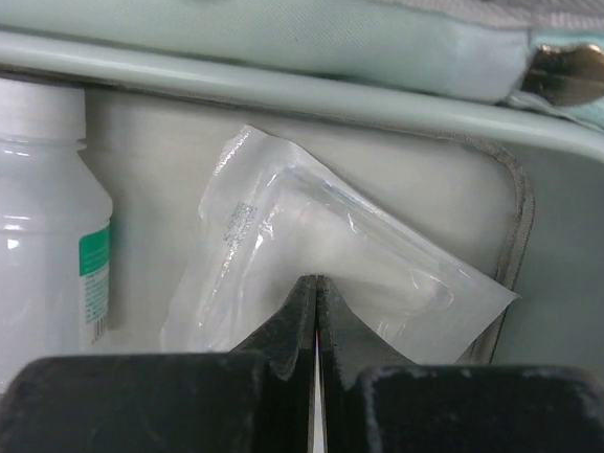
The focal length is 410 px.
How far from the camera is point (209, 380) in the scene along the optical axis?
3.3cm

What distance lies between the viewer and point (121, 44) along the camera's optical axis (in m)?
0.078

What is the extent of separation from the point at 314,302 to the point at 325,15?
7.3cm

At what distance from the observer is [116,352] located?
0.180m

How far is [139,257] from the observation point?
16.7cm

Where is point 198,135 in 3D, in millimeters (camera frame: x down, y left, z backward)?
(-33, 37, -150)

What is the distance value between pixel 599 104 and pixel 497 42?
0.79 inches

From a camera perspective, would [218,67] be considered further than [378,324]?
No

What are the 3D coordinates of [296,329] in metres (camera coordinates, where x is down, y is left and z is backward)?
(0.023, 0.001, -0.093)

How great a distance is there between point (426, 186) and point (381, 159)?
0.062 feet

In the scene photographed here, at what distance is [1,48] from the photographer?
79 millimetres

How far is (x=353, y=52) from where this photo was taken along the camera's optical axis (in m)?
0.069

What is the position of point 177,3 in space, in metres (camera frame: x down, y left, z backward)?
(-0.037, 0.021, -0.069)

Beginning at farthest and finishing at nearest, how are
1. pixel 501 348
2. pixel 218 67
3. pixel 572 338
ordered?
pixel 501 348
pixel 572 338
pixel 218 67

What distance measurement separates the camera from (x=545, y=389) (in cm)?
3.1

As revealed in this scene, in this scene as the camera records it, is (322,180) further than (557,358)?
Yes

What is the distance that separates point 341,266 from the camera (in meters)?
0.150

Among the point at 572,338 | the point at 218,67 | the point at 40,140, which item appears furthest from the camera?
the point at 40,140

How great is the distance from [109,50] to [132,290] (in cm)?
11.6

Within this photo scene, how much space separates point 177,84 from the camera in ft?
0.253

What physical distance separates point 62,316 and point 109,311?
0.039 m

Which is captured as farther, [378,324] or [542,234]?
[378,324]

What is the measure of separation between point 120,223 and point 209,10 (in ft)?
0.377
